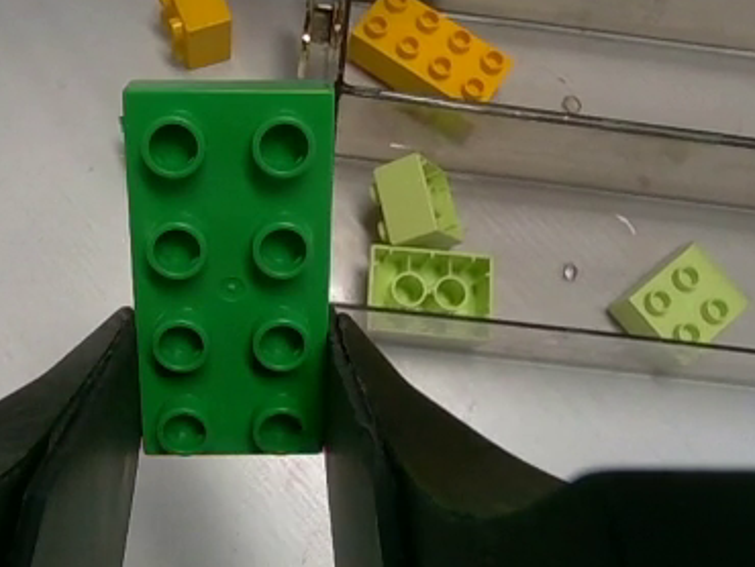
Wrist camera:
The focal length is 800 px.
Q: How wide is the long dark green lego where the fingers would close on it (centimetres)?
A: 3.1cm
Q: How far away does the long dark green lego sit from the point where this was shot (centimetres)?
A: 12.6cm
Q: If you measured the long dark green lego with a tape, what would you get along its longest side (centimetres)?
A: 6.2cm
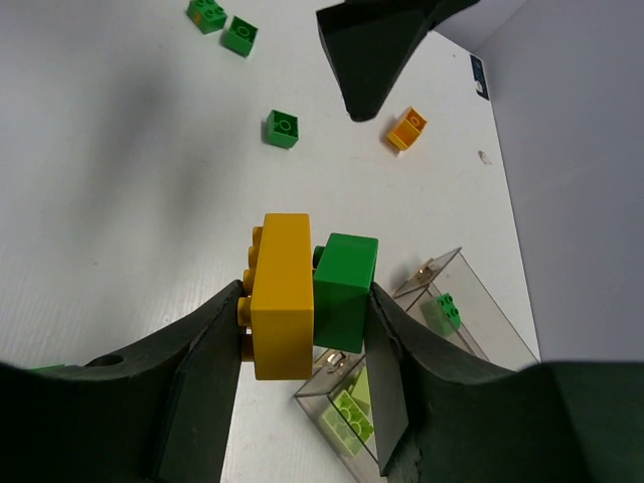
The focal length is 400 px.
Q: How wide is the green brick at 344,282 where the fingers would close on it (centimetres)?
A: 1.7cm
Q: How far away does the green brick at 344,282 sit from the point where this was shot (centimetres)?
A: 12.8cm
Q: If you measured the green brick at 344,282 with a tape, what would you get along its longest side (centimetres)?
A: 4.2cm
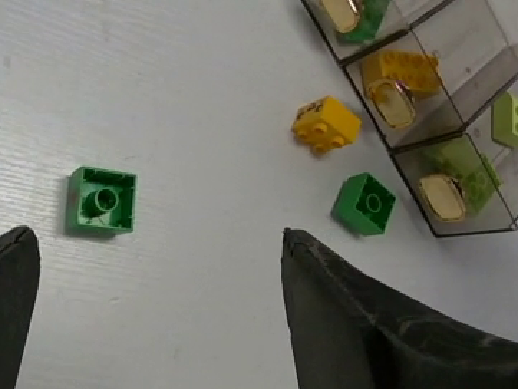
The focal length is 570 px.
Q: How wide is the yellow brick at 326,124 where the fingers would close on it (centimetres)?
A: 4.2cm
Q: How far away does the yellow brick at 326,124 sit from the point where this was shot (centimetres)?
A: 37.5cm
